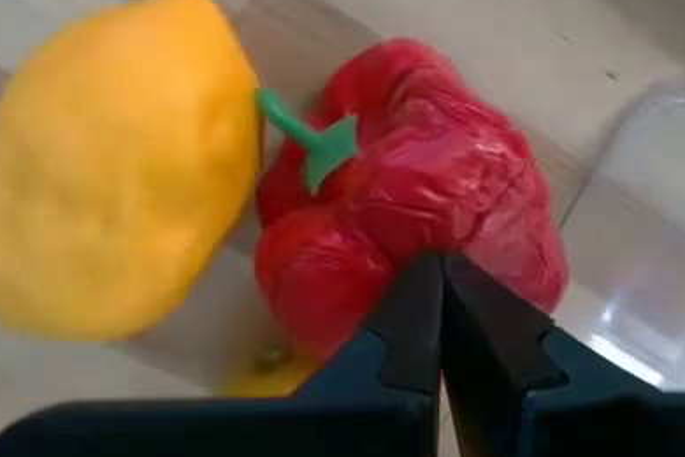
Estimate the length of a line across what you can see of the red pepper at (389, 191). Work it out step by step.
Actual size ≈ 6.3 cm
Edges: (261, 218), (534, 162)
Size in the image = √((534 − 261)² + (218 − 162)²) = 279 px
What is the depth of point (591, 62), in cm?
16.3
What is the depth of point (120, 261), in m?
0.108
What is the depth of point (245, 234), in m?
0.159
